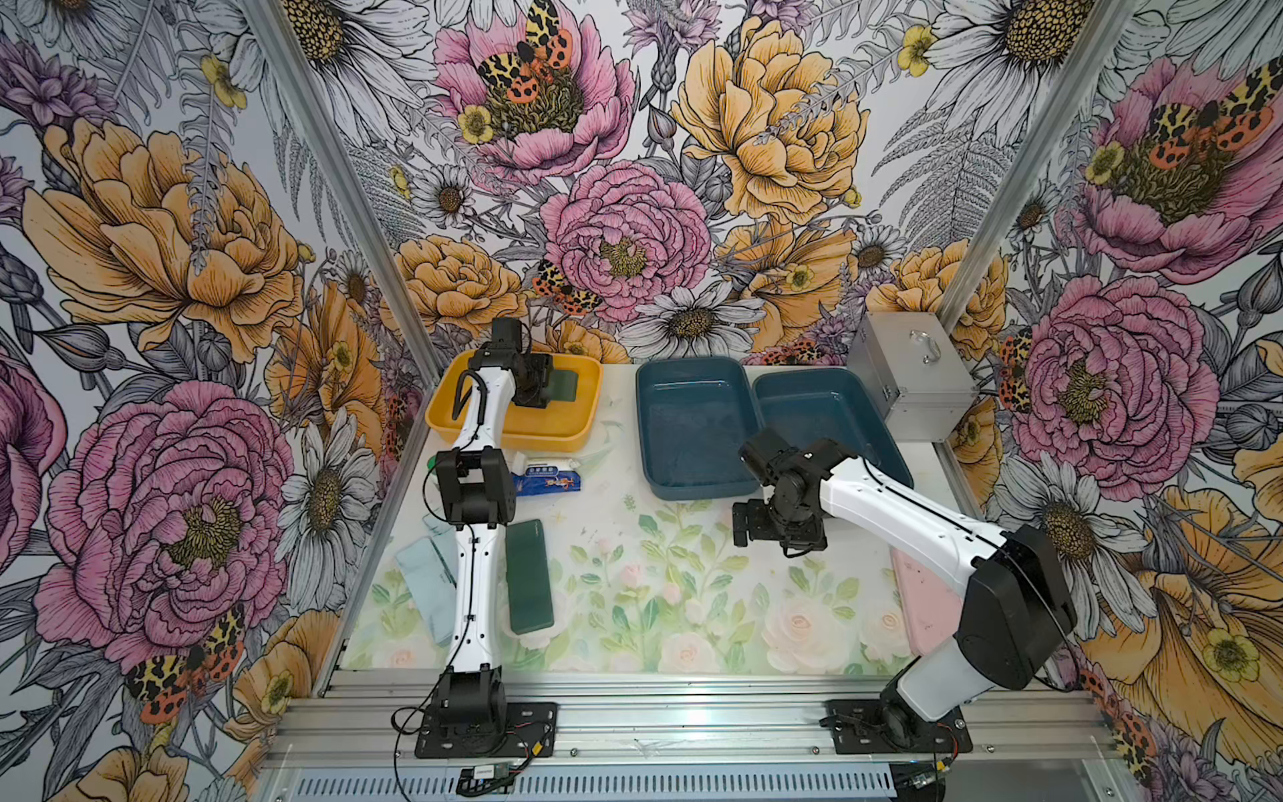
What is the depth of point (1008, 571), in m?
0.444
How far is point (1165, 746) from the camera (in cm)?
67.5
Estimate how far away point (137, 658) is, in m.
0.552
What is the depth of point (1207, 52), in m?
0.617
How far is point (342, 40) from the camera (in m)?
0.763
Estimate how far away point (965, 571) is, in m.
0.464
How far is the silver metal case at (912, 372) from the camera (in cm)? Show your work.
Opposite edges: (870, 396), (954, 349)
Real size ≈ 19.8 cm
Size in the image = √((954 − 870)² + (396 − 349)²) = 96 px
Focal length ≈ 510 px
Depth = focal length × real size / size in the image = 510 × 19.8 / 96 = 105.2 cm
